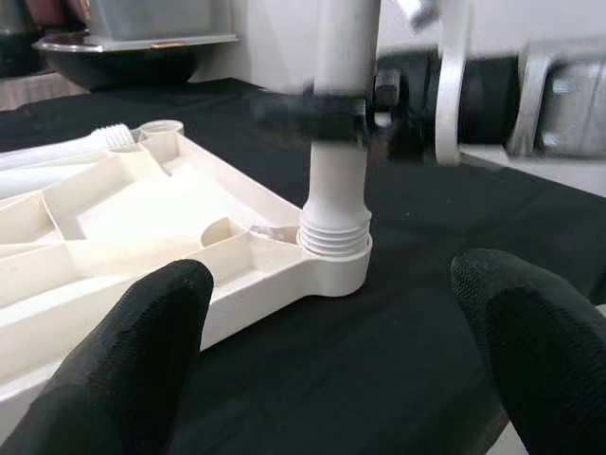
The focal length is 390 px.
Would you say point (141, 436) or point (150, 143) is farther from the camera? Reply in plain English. Point (150, 143), it's more distant.
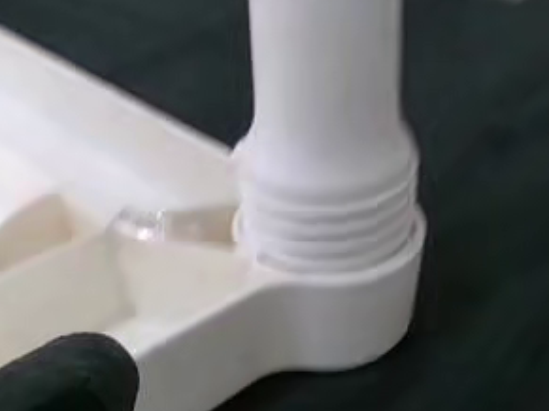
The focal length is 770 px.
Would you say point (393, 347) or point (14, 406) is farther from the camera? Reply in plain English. Point (393, 347), it's more distant.
